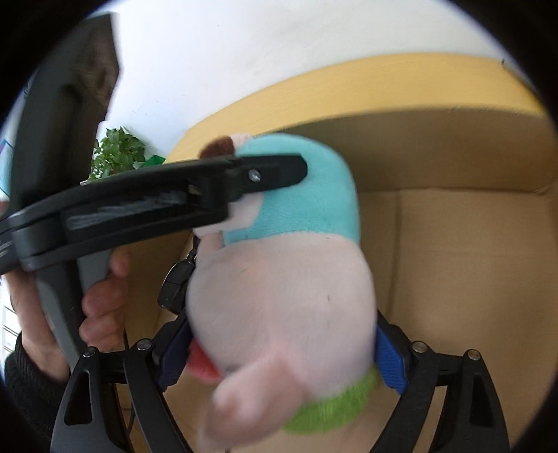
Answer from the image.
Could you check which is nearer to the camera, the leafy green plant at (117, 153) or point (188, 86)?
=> Point (188, 86).
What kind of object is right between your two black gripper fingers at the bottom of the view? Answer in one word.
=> Plush
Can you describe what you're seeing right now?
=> A plush toy in pale pink, light blue and green is close to my black gripper fingers in front of an open cardboard box, with a person's hand on a black handle at the left and a green plant behind.
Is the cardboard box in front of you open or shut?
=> Open
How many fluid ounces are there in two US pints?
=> 32 fluid ounces
